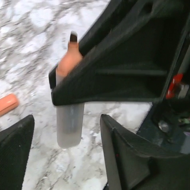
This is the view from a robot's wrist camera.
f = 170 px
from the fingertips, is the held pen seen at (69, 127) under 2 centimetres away Yes.
